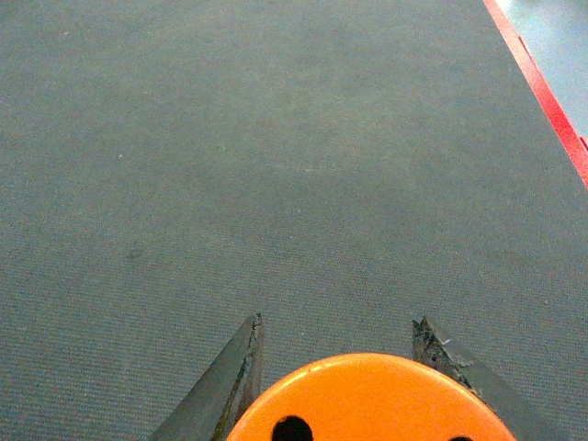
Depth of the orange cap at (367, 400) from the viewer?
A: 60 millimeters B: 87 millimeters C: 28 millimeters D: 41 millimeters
A
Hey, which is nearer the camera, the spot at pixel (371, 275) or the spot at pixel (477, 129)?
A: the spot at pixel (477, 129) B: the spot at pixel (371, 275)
B
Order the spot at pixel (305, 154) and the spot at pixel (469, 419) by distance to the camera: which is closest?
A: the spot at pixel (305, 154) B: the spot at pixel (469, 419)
B
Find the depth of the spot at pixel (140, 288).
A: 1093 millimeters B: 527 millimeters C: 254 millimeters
C
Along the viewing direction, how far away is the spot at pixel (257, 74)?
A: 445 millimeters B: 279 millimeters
A
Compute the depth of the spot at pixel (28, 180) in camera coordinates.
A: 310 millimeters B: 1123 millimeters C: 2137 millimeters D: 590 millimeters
A
